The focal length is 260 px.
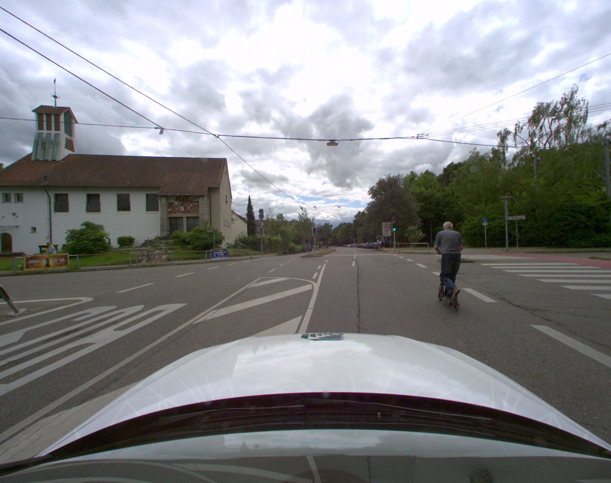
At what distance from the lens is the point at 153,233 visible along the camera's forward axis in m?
34.1

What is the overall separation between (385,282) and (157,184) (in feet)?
112

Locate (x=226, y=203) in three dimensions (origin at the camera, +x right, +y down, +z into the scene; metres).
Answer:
(-12.04, -5.71, 40.32)

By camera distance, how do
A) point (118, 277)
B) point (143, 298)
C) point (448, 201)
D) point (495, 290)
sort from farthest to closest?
point (448, 201) > point (118, 277) > point (143, 298) > point (495, 290)

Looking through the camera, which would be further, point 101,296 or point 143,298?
point 101,296

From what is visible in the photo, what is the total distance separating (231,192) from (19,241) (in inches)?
1031

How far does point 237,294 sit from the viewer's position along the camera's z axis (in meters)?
7.44

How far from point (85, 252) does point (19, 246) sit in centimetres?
2022

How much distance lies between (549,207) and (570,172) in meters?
3.06

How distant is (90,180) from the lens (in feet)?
109

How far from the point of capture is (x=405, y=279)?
8673 millimetres

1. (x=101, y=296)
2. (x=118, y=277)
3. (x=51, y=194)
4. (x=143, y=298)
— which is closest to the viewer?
(x=143, y=298)

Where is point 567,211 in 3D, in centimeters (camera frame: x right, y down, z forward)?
(2210, -247, 2075)

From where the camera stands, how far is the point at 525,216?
21.5 metres

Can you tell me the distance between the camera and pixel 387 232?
36.5 meters

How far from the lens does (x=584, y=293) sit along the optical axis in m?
6.21

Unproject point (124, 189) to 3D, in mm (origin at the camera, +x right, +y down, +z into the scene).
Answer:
(-22459, -6433, 33581)

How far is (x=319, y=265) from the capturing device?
1385cm

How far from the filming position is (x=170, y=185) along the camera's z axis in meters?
33.8

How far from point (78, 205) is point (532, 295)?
42724 millimetres

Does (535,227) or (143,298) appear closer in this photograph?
(143,298)

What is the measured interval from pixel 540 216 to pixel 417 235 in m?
11.6

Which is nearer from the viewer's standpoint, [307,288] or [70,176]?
[307,288]
